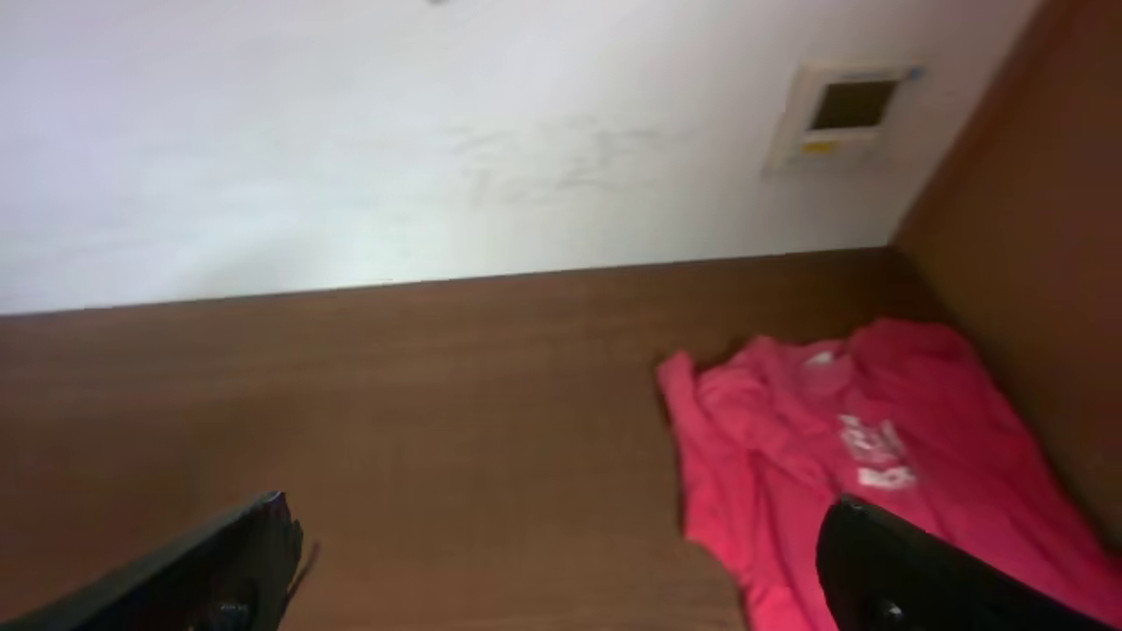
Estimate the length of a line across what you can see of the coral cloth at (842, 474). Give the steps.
Physical span ~ 35.3 cm
Opposite edges: (682, 476), (1048, 472)
Span in pixels = sqrt((1048 - 682)**2 + (476 - 472)**2) = 366 px
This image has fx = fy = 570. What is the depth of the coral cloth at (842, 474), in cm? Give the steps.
Distance = focal length * physical span / span in pixels = 570 * 35.3 / 366 = 55.0 cm
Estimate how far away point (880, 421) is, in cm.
57.5
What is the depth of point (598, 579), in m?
0.484
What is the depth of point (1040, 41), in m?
0.542
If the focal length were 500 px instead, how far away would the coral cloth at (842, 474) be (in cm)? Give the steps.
Distance = focal length * physical span / span in pixels = 500 * 35.3 / 366 = 48.2 cm
